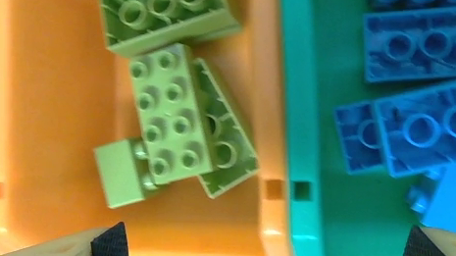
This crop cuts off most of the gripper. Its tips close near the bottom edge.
Query: what's the forward distance to the green plastic bin at x=340, y=220 from the fingertips along the gripper's axis
(Unit: centimeters) Reply in plain English.
Result: Roughly 8.3 cm.
Query: Is the green plastic bin at x=340, y=220 left or right of the robot hand? Reply in plain English.
Result: My answer: right.
